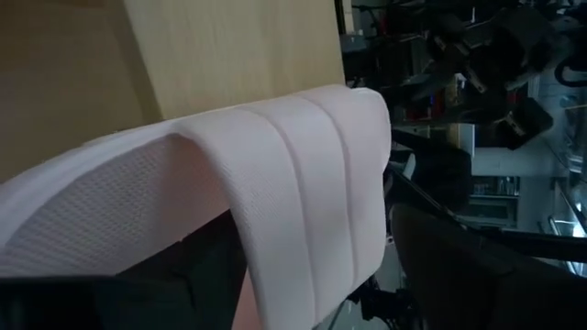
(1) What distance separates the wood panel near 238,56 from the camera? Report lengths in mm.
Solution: I'd say 147 mm.
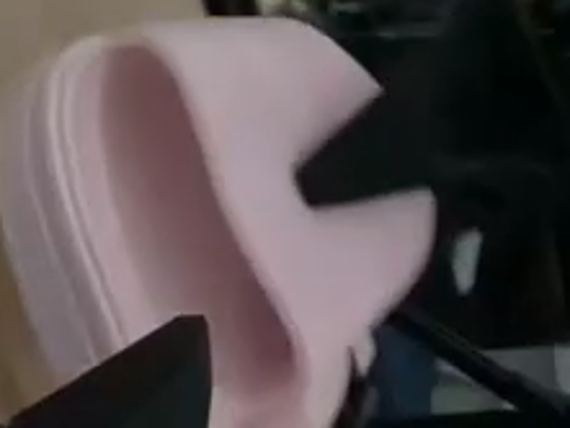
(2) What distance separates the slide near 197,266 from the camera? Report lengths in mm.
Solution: I'd say 192 mm.
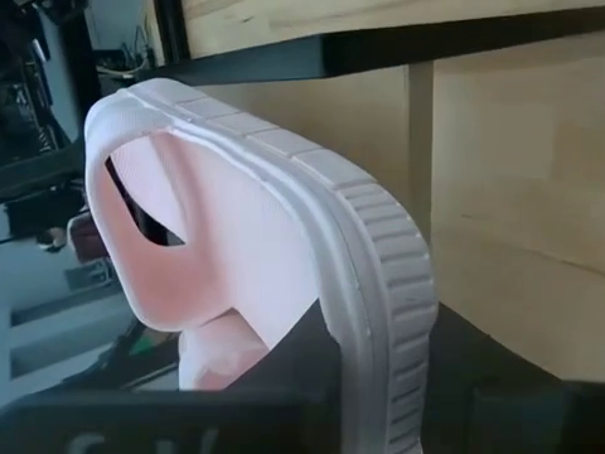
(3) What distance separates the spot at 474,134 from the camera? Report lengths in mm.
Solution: I'd say 263 mm.
